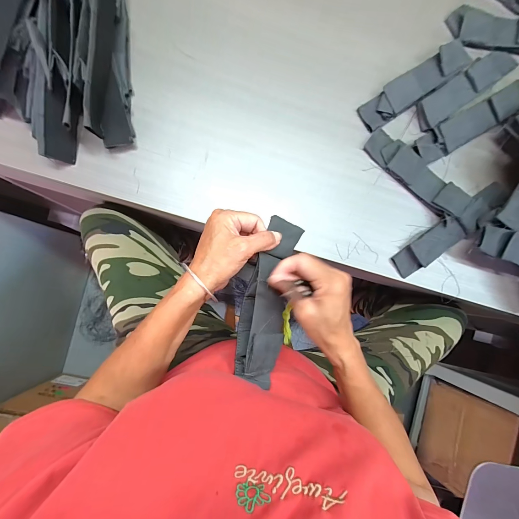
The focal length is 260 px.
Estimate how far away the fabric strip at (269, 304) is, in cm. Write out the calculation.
Opposite edges: (280, 217), (251, 383)
True size ≈ 19.9 cm
Size in pixels = √((280 - 251)² + (383 - 217)²) = 169 px
Depth = focal length · true size / size in pixels = 260 · 19.9 / 169 = 30.6 cm
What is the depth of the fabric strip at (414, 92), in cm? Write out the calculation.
Opposite edges: (362, 121), (465, 50)
True size ≈ 20.4 cm
Size in pixels = √((465 - 362)² + (121 - 50)²) = 125 px
Depth = focal length · true size / size in pixels = 260 · 20.4 / 125 = 42.4 cm
